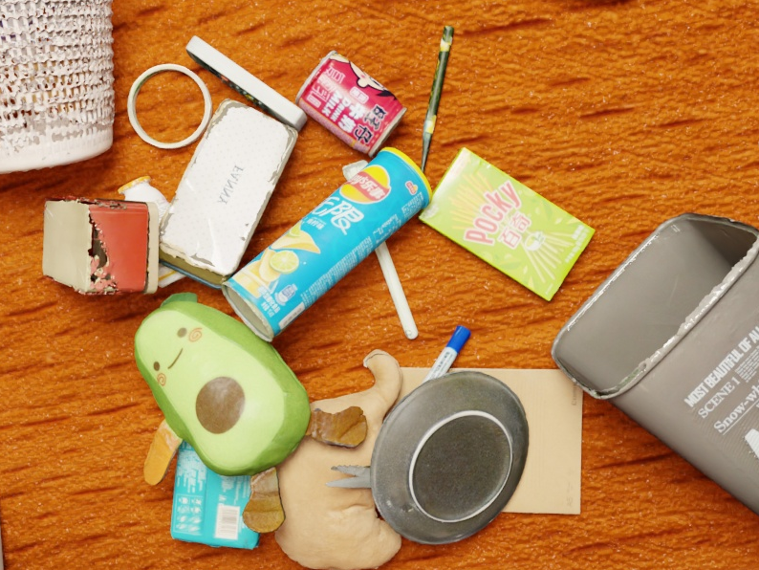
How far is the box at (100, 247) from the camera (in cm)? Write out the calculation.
Opposite edges: (43, 248), (159, 248)
Physical size ≈ 10.9 cm
Size in pixels = 159 − 43 = 116 px
Focal length ≈ 880 px
Distance from the camera = focal length × physical size ÷ size in pixels = 880 × 10.9 ÷ 116 = 82.7 cm
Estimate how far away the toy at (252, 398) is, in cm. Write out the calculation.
Opposite edges: (168, 297), (364, 439)
Physical size ≈ 23.1 cm
Size in pixels = √((364 − 168)² + (439 − 297)²) = 242 px
Distance from the camera = focal length × physical size ÷ size in pixels = 880 × 23.1 ÷ 242 = 84.0 cm
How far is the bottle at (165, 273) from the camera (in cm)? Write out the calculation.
Opposite edges: (135, 178), (178, 279)
Physical size ≈ 11.1 cm
Size in pixels = √((178 − 135)² + (279 − 178)²) = 110 px
Distance from the camera = focal length × physical size ÷ size in pixels = 880 × 11.1 ÷ 110 = 88.8 cm
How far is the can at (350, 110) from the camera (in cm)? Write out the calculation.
Opposite edges: (310, 74), (390, 132)
Physical size ≈ 9.8 cm
Size in pixels = √((390 − 310)² + (132 − 74)²) = 99 px
Distance from the camera = focal length × physical size ÷ size in pixels = 880 × 9.8 ÷ 99 = 87.1 cm
